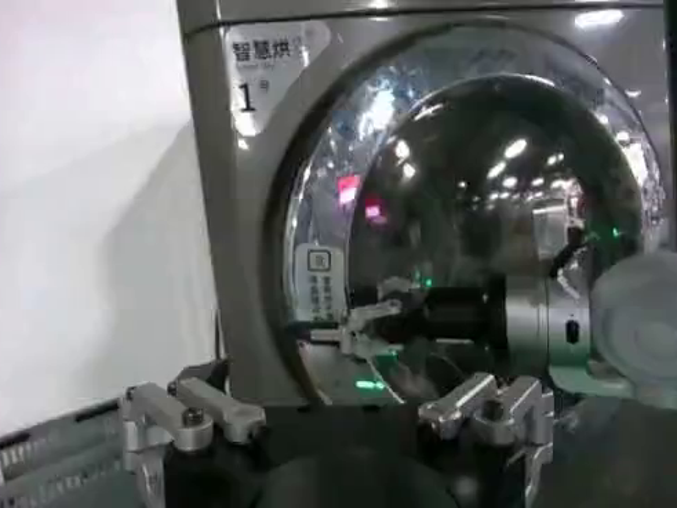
estimated depth of point (332,200): 56.1cm
lens-to-point (538,87) distance: 62.0cm
nearer the camera, point (640,101) or point (389,145): point (389,145)
point (130,68) depth from viewpoint: 140.2cm
camera-to-point (603,240) distance: 65.7cm
depth to point (411,228): 61.9cm
